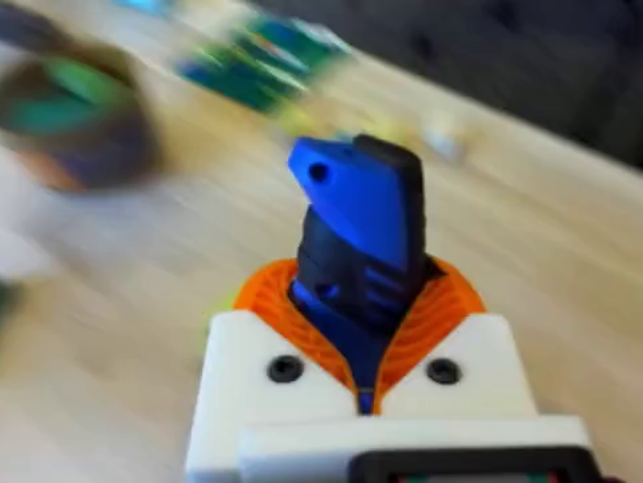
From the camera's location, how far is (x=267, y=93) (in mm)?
541

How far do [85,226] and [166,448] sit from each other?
0.214 metres

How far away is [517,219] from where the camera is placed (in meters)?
0.447

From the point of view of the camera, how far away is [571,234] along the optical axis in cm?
43.7

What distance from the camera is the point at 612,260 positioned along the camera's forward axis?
1.379ft

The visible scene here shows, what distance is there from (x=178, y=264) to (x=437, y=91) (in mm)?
335

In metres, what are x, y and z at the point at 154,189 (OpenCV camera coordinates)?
(-0.156, -0.049, 0.474)

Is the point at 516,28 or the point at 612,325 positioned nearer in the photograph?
the point at 612,325

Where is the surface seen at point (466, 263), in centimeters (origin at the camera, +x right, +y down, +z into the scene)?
(12.8, 1.9, 42.3)

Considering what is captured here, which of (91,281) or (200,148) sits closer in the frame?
(91,281)

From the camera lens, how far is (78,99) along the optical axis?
1.456 feet

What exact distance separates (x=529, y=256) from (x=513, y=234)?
0.026 metres

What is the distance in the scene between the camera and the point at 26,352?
0.390 m

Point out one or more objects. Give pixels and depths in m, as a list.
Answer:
- blue screwdriver [359, 228]: 0.154 m

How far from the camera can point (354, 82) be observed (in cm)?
55.6

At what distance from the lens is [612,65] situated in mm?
1752

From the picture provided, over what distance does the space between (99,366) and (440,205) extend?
31.5 centimetres

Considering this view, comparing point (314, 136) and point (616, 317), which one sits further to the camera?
point (314, 136)
